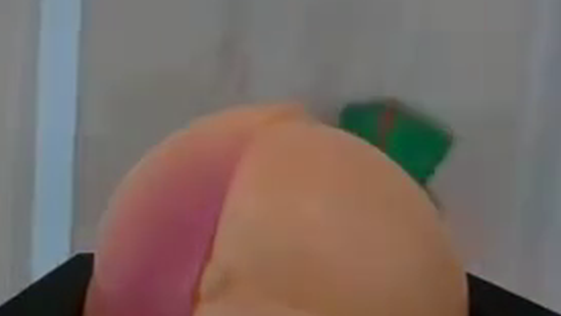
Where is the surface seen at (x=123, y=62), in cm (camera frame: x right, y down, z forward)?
(-5.0, -3.0, 20.7)

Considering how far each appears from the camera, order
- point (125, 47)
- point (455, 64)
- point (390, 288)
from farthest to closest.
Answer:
point (455, 64), point (125, 47), point (390, 288)

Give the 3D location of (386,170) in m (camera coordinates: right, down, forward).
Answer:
(0.013, 0.002, 0.089)

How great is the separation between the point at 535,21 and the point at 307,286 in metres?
0.19

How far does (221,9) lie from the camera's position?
0.21 metres

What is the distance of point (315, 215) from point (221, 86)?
0.457 ft

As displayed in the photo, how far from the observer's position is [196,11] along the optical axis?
210mm

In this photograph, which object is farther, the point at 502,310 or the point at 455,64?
the point at 455,64

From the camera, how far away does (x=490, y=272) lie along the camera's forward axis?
23.8cm

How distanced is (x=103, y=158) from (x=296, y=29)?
2.95 inches

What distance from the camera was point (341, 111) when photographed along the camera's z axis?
22.1 cm

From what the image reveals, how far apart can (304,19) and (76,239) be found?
0.10 m

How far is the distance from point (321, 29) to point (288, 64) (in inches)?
0.61

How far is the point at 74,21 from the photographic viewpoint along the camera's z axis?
203 mm

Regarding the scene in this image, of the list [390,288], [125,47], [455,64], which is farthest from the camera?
[455,64]

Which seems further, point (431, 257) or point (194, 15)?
point (194, 15)

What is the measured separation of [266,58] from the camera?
21.6 centimetres

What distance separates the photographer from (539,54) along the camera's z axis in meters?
0.23

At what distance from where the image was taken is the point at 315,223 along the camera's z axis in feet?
0.26

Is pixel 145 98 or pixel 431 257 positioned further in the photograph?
pixel 145 98

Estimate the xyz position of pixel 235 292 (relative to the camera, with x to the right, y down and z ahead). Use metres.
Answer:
(-0.005, 0.015, 0.074)

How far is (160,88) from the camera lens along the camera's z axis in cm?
20.9
